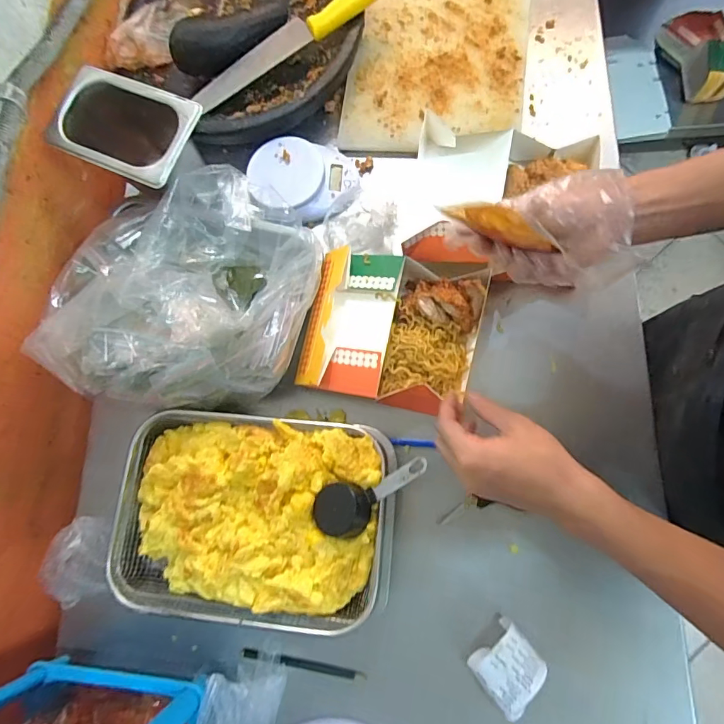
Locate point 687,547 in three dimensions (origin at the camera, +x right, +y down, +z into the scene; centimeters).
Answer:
(22.4, 12.7, 30.4)

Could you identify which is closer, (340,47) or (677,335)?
(677,335)

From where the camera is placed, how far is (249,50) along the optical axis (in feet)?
2.06

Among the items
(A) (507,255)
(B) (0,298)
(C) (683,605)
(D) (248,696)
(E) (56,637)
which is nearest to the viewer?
(C) (683,605)

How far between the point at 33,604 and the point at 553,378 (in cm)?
70.3

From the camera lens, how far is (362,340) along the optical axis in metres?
0.51

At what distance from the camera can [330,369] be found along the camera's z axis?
51.6 centimetres

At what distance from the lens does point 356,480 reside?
1.574 ft

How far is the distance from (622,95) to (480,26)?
945 millimetres

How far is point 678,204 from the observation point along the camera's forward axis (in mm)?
353

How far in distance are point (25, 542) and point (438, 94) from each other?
0.80 meters

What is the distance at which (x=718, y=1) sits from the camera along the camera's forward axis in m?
1.38

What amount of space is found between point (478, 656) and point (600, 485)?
0.26m

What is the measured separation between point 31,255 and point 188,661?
1.706 feet

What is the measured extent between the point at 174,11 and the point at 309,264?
0.51 metres

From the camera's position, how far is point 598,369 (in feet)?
1.72

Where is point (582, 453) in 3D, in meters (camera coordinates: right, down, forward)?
(0.243, 0.101, 0.487)

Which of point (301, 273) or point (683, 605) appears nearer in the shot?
point (683, 605)

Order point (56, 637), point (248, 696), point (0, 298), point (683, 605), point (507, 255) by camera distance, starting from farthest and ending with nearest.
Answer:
point (56, 637) → point (0, 298) → point (248, 696) → point (507, 255) → point (683, 605)

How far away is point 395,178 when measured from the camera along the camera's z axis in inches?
24.26

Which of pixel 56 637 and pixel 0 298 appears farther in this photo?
pixel 56 637

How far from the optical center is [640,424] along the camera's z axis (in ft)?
1.61

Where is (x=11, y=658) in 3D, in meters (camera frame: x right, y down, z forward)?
(-0.418, 0.353, 0.525)
